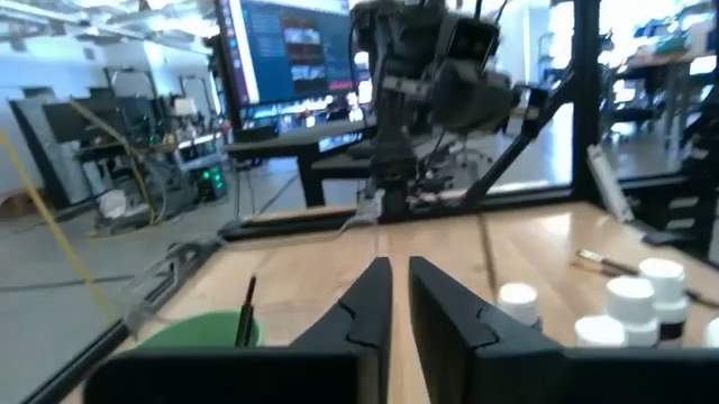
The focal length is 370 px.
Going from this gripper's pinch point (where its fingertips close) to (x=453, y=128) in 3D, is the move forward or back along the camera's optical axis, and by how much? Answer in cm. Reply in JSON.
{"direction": "forward", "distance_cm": 23.2}

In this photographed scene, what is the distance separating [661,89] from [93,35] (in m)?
6.84

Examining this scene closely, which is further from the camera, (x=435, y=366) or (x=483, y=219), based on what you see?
(x=483, y=219)

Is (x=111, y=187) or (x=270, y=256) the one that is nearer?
(x=270, y=256)

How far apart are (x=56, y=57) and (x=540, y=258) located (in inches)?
228.18

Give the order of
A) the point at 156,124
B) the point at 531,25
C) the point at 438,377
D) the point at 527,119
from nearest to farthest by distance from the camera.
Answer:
the point at 438,377
the point at 527,119
the point at 531,25
the point at 156,124

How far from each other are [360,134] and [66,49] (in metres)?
4.95

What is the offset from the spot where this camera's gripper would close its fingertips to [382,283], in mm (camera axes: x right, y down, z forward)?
(-5, -1, -25)

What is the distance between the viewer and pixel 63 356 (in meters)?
1.89

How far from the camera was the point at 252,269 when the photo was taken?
24.08 inches

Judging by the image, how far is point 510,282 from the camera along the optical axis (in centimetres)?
46.8

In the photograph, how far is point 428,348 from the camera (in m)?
0.08

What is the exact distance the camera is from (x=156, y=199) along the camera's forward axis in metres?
4.48

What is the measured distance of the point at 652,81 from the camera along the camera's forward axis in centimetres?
415.5

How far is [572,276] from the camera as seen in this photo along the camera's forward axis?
45.9cm

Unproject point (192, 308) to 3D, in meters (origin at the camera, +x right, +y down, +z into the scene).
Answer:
(-0.243, 0.146, 0.517)

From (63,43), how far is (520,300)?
5.91 m

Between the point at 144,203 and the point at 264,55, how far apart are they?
398.4 cm

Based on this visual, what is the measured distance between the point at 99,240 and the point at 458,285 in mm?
4656

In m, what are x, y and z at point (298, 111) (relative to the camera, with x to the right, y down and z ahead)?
(-0.246, -0.360, 1.391)

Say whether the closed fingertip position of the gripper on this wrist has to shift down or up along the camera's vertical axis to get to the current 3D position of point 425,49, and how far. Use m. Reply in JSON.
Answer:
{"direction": "up", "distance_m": 0.199}

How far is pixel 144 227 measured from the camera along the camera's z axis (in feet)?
13.46

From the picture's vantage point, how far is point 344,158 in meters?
1.16

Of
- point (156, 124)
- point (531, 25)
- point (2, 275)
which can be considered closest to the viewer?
point (2, 275)

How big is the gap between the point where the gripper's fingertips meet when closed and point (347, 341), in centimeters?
5.2

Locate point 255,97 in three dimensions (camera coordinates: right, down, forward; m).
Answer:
(-0.357, -0.363, 1.211)

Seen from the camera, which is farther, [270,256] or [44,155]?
[44,155]
